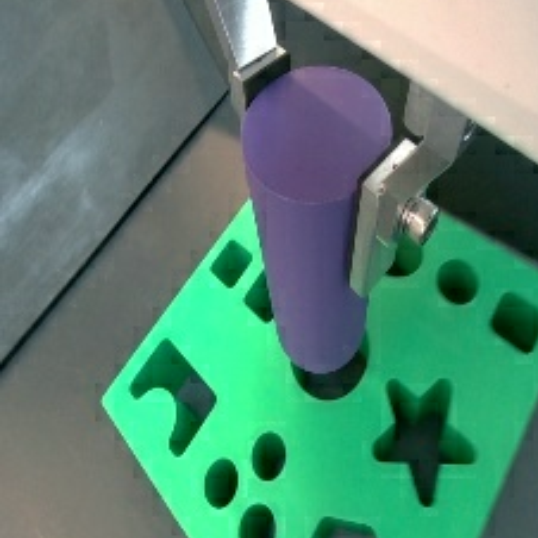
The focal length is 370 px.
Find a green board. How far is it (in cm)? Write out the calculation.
Pixel: (465, 336)
Edge pixels: (155, 327), (504, 475)
Span in the image = √((504 − 155)² + (475 − 327)²) = 379 px
Actual span ≈ 24.0 cm
Depth = focal length × actual span ÷ span in the image = 370 × 24.0 ÷ 379 = 23.4 cm
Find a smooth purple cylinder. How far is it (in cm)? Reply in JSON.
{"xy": [310, 139], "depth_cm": 12.0}
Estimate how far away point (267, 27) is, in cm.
12.9
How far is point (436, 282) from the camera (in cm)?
25.1
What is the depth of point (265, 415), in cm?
23.8
